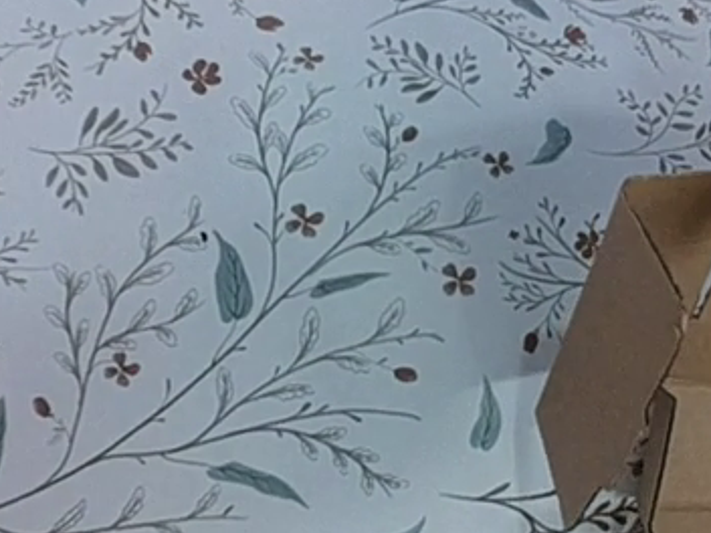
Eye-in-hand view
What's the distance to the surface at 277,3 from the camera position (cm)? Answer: 30 cm
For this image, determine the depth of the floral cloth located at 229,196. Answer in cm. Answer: 26 cm
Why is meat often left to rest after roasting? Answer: So it keeps more of its juices
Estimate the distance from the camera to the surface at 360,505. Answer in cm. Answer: 23 cm
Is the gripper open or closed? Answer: No gripper fingers or jaws are visible in this photo, so I can't tell.
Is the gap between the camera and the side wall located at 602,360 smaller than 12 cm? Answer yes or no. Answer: no
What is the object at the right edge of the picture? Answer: It is an open brown cardboard box.
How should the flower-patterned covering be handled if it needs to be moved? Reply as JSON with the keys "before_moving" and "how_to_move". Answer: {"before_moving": "Take off anything resting on it", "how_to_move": "Hold it by an edge and lift slowly so it doesn't crease or tear"}
